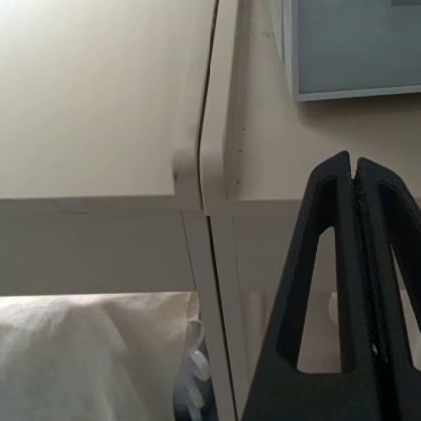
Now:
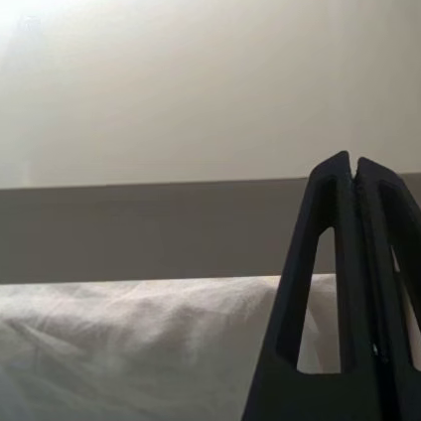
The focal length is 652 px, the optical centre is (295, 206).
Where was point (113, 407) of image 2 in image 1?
out of view
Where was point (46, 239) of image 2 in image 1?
out of view
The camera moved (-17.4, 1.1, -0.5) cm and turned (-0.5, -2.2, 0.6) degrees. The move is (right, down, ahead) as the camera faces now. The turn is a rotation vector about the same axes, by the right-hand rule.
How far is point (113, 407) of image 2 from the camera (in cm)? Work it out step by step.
In image 1: out of view, so can't triangulate
Estimated depth ≈ 74.2 cm
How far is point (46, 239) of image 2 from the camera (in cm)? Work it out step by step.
In image 1: out of view, so can't triangulate
Estimated depth ≈ 43.4 cm
